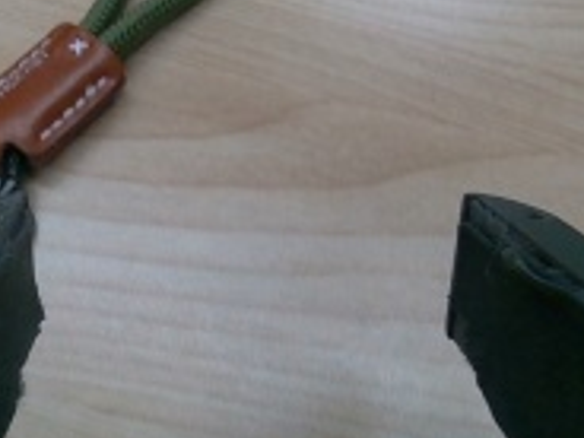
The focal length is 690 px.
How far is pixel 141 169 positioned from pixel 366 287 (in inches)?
2.26

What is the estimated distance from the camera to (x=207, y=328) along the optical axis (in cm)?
14.5

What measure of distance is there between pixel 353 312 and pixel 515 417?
2.53 inches

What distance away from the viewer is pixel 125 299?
14.5 cm

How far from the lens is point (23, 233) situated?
8.5 centimetres

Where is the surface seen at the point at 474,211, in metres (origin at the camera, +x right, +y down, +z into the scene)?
(0.024, -0.001, 0.097)

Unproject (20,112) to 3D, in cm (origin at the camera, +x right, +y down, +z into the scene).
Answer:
(-6.1, -2.4, 14.7)

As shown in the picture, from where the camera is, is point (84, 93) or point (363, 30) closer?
point (84, 93)

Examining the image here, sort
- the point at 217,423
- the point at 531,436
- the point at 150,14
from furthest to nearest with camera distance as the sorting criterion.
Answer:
the point at 150,14
the point at 217,423
the point at 531,436

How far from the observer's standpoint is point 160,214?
15.5 centimetres

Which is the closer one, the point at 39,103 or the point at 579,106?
the point at 39,103

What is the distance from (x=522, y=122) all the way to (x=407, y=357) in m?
0.067

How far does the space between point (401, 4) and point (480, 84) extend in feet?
0.099

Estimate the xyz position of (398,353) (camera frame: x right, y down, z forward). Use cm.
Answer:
(2.1, 2.8, 14.9)

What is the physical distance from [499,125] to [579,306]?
4.16 inches

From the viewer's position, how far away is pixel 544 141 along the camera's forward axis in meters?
0.174

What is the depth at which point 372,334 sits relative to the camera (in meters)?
0.149

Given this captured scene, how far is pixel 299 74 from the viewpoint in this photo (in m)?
0.174

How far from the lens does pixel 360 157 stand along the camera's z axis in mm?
167

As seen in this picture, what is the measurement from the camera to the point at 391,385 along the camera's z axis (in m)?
0.145

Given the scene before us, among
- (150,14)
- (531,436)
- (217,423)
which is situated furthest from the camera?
(150,14)

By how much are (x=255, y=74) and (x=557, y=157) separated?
0.074 m

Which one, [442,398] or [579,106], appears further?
[579,106]
